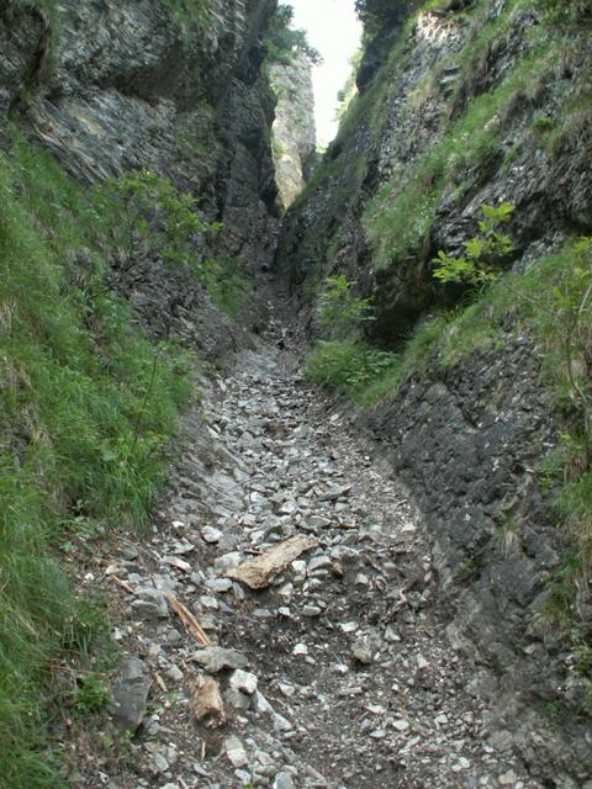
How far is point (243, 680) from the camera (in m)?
4.207
